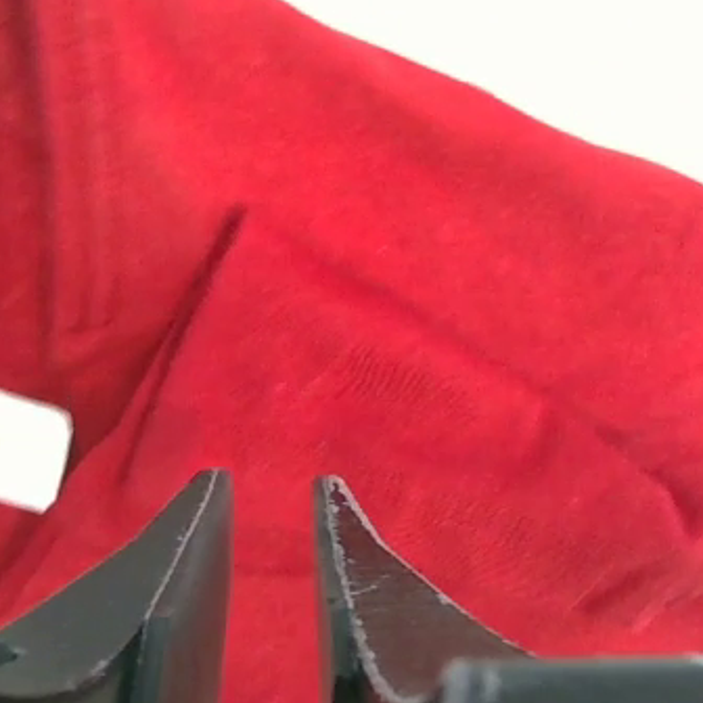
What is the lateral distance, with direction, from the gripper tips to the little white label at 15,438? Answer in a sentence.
For the fingers to line up with the little white label at 15,438, the hand should shift 6.6 cm to the left.
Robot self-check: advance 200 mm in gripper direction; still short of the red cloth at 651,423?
no
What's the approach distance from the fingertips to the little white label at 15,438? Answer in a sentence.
Counting only the direction the gripper points, the little white label at 15,438 is ahead of the jaw tips by 4.0 cm.
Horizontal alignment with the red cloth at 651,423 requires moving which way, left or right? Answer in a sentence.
Horizontally, the red cloth at 651,423 is offset from the gripper to the right.
